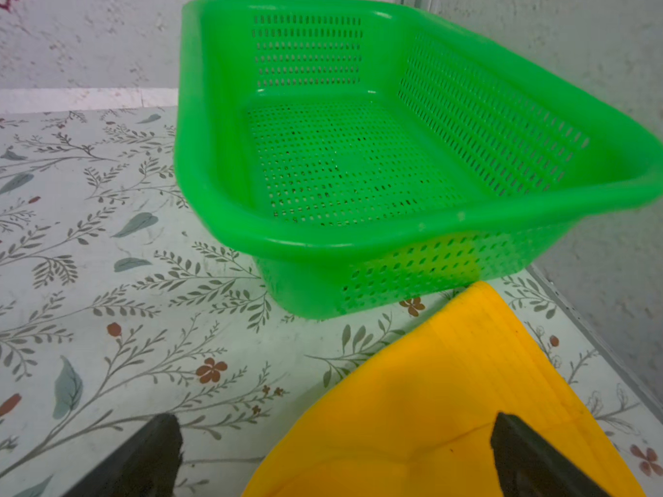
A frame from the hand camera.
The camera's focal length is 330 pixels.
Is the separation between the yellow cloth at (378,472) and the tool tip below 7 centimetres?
yes
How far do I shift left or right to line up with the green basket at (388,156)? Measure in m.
Close to 0.050 metres right.
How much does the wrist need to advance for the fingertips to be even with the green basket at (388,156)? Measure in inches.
It's 11.1 inches.
